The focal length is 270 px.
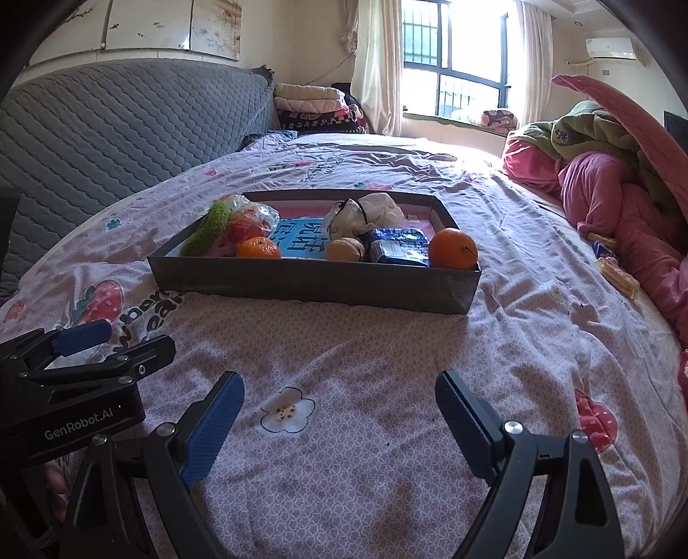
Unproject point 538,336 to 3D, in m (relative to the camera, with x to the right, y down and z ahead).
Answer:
(0.158, 0.029, 0.167)

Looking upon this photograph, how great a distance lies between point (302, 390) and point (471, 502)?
0.362 ft

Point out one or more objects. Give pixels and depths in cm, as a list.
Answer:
- tray (313, 280): 19.4 cm

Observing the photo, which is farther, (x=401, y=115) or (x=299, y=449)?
(x=401, y=115)

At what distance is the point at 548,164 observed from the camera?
593mm

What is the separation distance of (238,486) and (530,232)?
48.2 cm

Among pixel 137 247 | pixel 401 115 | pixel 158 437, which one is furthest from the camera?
pixel 401 115

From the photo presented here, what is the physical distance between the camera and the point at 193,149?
83.8 centimetres

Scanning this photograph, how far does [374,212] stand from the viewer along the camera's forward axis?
10.07 inches

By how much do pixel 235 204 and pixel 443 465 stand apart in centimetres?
31.0

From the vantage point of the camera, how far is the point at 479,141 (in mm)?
2194

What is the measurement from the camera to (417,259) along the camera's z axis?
0.659ft

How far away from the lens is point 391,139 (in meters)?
1.332

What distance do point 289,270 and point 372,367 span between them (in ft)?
0.303

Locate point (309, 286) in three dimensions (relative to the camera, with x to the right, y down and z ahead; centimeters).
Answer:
(-2.4, -1.1, 19.8)

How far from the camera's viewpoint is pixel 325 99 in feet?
4.890

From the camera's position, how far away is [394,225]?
252 millimetres

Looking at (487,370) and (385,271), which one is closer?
(487,370)
